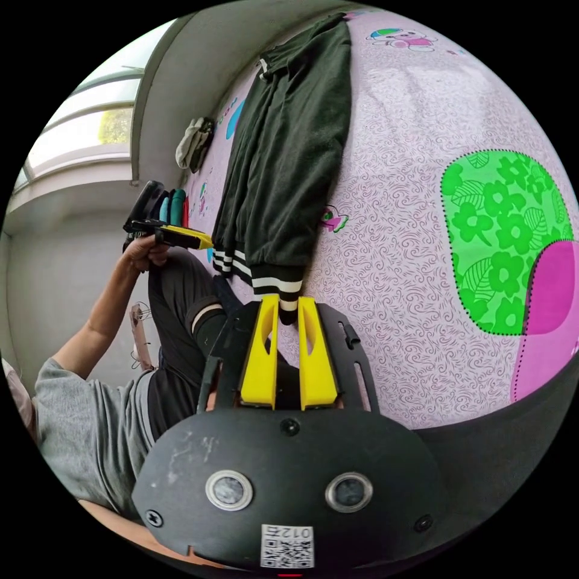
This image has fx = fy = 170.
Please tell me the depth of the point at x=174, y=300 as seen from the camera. 35.2 cm
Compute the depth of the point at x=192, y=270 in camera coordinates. 39.1 cm
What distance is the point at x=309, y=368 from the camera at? 7.0 cm
